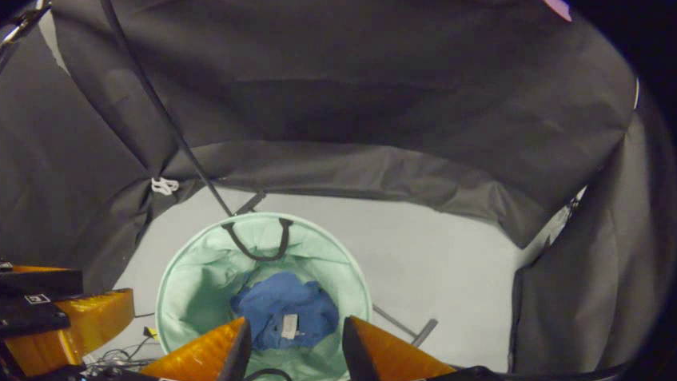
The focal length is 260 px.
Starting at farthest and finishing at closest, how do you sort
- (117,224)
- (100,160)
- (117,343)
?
(117,224), (100,160), (117,343)

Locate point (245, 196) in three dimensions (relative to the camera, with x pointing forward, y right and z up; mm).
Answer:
(989, -373, -24)

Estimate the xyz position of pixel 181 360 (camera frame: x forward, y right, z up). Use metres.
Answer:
(0.070, -0.064, -0.081)

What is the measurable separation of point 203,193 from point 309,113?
618 millimetres

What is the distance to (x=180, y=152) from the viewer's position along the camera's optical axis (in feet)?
2.752

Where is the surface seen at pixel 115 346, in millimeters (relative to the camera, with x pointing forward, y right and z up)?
(430, -700, -550)

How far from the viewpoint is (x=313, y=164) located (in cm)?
88.0

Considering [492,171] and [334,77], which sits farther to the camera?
[492,171]

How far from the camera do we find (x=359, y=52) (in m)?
0.512

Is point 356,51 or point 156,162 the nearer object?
point 356,51

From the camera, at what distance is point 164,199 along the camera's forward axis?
0.898m

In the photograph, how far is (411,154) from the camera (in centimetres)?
85.1

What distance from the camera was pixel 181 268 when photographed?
338 millimetres

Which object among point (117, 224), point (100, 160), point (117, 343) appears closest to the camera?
point (117, 343)

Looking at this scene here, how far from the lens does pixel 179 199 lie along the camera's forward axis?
932 mm

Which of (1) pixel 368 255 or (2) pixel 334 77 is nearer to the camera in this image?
(2) pixel 334 77

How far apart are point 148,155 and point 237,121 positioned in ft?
1.369

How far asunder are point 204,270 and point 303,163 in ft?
1.902

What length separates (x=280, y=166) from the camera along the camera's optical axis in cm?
89.3

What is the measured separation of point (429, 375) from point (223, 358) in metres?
0.089

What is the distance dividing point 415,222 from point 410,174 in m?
0.195

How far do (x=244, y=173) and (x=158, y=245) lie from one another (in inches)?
18.95

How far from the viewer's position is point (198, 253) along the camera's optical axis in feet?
1.218
